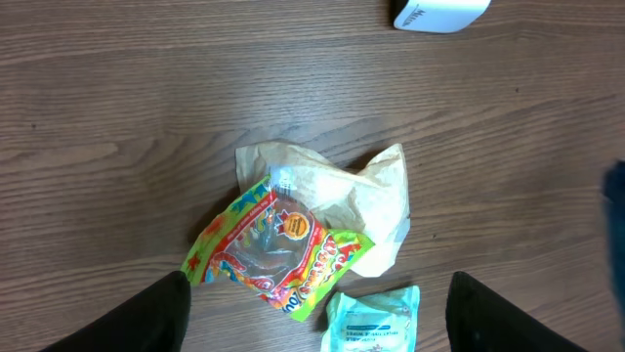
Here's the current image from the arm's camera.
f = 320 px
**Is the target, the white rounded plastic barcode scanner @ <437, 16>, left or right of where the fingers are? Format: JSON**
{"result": "right"}

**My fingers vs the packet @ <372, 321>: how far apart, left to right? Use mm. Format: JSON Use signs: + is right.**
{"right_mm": 66}

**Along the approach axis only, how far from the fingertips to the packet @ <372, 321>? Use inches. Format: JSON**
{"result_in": 7.0}

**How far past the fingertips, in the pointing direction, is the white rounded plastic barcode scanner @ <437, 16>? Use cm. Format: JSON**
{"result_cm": 30.4}

